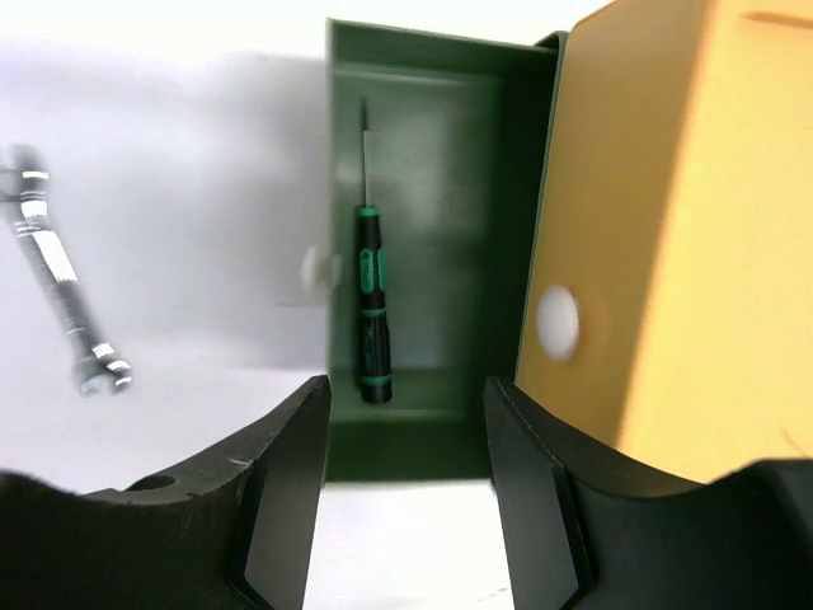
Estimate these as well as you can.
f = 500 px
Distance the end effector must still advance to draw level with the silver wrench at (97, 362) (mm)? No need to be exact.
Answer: About 105 millimeters, forward only.
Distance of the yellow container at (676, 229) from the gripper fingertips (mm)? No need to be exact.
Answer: Around 84 millimeters to the yellow container at (676, 229).
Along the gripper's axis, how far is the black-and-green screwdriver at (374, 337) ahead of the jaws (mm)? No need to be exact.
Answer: Around 74 millimeters to go.
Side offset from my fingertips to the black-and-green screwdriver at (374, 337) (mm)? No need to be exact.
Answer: Should be 17 millimeters left.
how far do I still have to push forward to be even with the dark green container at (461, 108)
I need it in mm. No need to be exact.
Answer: 151 millimeters or so.
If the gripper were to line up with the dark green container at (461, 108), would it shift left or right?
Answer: Going by the photo, right.
